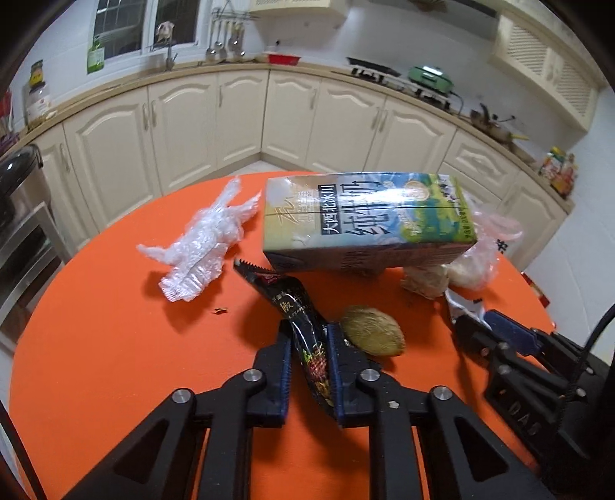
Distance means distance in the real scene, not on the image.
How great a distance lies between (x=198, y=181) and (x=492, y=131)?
6.148ft

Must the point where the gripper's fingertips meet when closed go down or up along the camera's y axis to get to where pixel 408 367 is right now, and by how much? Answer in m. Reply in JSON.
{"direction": "down", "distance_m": 0.043}

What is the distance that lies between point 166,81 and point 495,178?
5.898 ft

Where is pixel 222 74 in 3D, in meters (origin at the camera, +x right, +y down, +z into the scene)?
(-0.495, -1.115, 1.007)

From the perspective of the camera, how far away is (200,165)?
1333 mm

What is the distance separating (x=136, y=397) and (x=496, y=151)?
61.45 inches

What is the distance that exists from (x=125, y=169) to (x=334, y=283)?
48.95 inches

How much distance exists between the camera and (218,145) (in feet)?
4.449

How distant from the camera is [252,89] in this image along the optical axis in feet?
4.164

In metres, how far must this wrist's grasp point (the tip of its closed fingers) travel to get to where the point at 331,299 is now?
0.077

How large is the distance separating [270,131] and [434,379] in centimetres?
184.9

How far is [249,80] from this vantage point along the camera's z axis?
1.195 metres

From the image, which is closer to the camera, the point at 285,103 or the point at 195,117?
the point at 195,117

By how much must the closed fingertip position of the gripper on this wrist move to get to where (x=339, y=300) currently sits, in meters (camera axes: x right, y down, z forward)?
(0.027, -0.008, 0.075)

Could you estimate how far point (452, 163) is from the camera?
43.70 inches

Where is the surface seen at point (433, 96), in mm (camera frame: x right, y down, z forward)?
(724, -1000, 1018)

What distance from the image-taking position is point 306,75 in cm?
118.8

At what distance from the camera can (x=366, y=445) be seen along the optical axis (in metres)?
0.130

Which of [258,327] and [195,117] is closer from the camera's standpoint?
[258,327]

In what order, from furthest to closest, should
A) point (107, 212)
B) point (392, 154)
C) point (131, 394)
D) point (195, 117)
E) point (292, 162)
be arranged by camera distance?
point (292, 162), point (392, 154), point (195, 117), point (107, 212), point (131, 394)

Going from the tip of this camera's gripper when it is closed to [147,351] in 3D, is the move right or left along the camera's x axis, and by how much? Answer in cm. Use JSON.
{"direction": "left", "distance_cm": 12.5}

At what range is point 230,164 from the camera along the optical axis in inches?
60.99

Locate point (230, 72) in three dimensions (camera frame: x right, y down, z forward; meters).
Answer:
(-0.463, -1.156, 1.039)

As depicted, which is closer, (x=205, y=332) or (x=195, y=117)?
(x=205, y=332)

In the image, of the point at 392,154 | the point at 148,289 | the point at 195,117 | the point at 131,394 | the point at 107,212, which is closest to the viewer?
the point at 131,394

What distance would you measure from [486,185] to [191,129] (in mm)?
1708

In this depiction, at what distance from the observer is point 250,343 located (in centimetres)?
17.3
